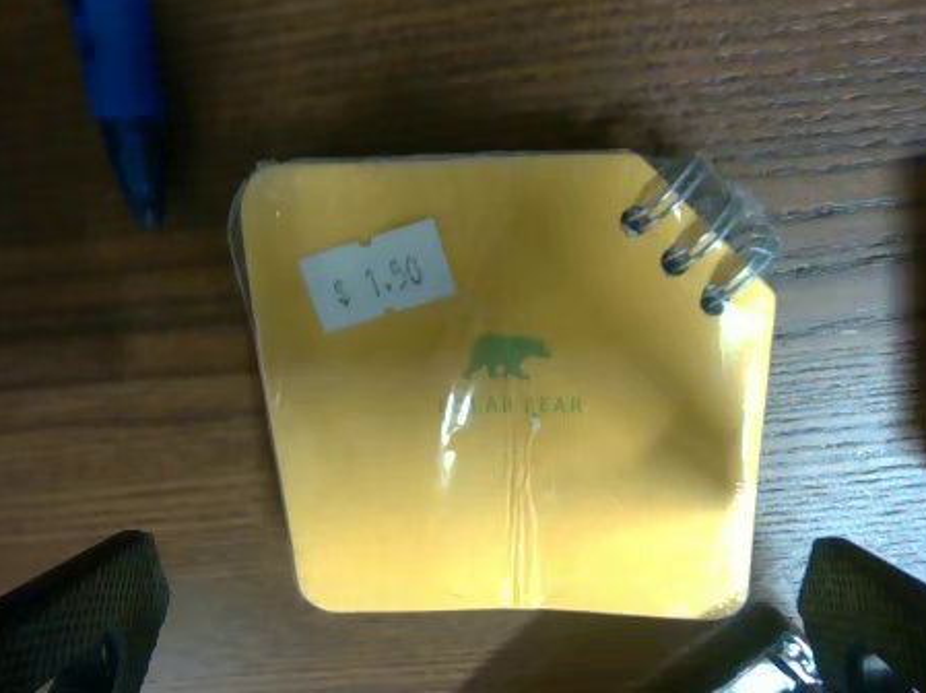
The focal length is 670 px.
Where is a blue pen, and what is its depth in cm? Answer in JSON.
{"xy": [116, 25], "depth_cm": 9.9}
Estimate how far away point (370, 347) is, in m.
0.105
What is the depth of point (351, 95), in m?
0.109
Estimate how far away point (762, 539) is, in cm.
12.9
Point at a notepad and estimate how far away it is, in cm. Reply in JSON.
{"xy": [516, 390], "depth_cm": 10.7}
